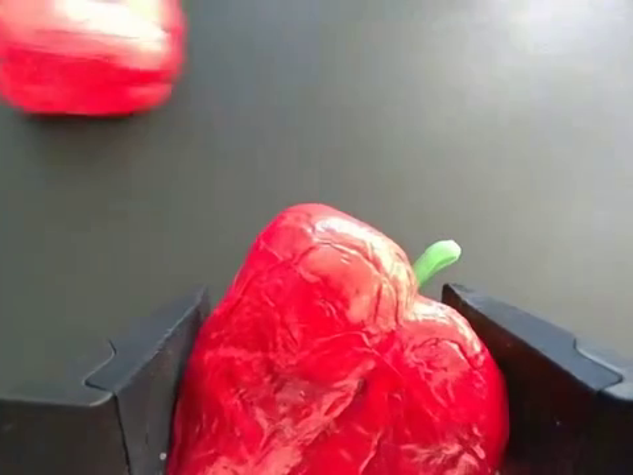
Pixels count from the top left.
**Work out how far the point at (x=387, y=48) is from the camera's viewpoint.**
around 28.6 centimetres

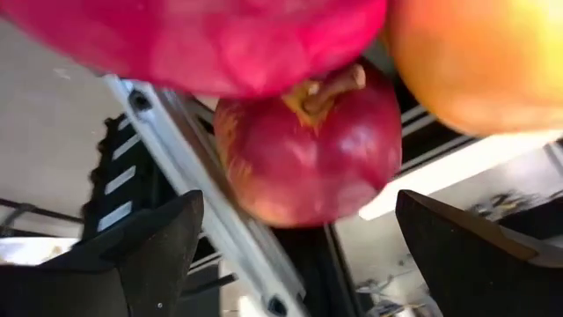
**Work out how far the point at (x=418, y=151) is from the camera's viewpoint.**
around 21.2 centimetres

